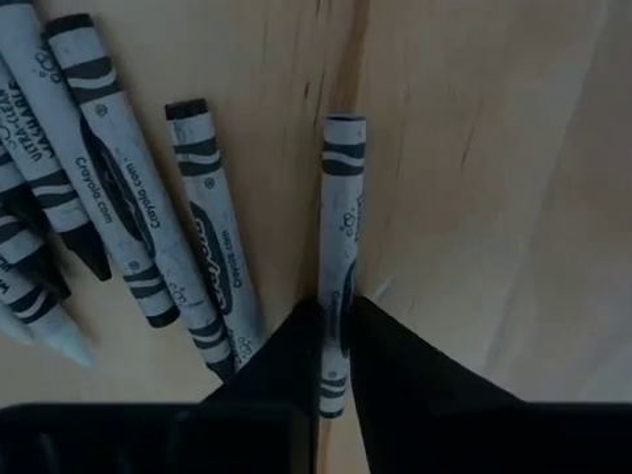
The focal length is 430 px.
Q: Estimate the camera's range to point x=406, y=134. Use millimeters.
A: Roughly 92mm.
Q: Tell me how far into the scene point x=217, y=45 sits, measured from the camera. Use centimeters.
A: Roughly 8.1cm.
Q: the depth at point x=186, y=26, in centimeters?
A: Roughly 7.9cm.
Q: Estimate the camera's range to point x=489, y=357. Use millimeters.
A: Roughly 121mm.
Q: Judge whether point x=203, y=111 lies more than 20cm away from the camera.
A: Nope.
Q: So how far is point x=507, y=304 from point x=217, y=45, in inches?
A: Roughly 3.7in.
